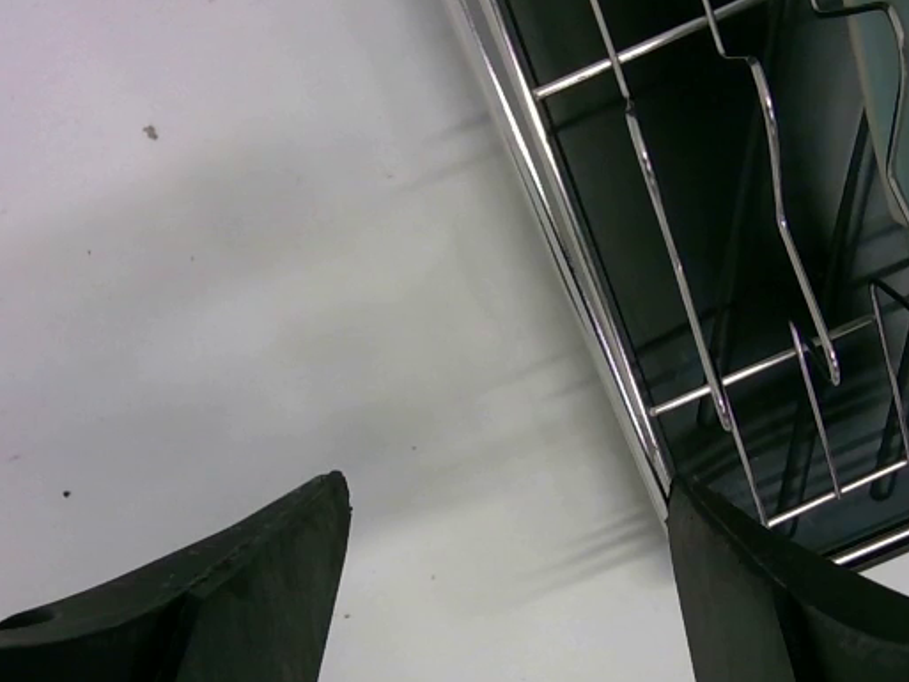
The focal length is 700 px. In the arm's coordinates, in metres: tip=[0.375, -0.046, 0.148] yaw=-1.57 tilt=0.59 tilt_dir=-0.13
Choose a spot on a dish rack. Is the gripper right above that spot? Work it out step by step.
Dish rack: at (686, 128)
Where the gripper would land: (489, 358)
Offset right in the image ≈ 0.069 m
Offset up in the image ≈ 0.085 m
Image right, in the arm's axes = (cos(yaw), sin(yaw)) = (cos(-1.57), sin(-1.57)) = (0.001, -1.000)
Image up, in the arm's axes = (-sin(yaw), cos(yaw)) = (1.000, 0.001)
Move = offset right * image right + offset up * image up = 0.069 * (0.001, -1.000) + 0.085 * (1.000, 0.001) = (0.085, -0.069) m
New position = tip + move = (0.375, -0.046) + (0.085, -0.069) = (0.460, -0.115) m
Distance to move = sqrt(0.085^2 + (-0.069)^2) = 0.109 m
Lined up (within 0.02 m)? 0.109 >= 0.02, so no
